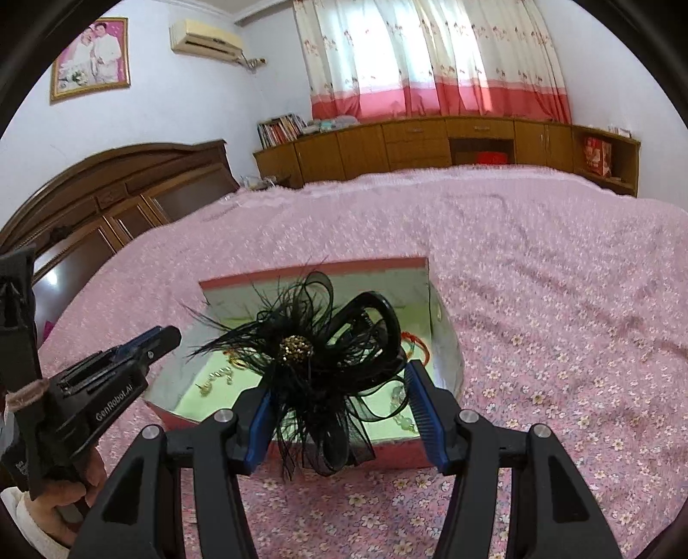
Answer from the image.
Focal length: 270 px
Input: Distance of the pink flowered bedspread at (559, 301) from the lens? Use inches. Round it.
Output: 9 inches.
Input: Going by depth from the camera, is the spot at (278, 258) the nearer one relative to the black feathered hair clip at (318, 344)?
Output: Nope.
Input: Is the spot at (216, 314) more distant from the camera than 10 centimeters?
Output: Yep.
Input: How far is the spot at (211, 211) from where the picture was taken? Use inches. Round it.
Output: 37 inches.
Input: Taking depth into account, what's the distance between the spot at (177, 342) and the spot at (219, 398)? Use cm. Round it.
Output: 9 centimeters.
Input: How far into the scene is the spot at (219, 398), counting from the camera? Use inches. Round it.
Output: 9 inches.
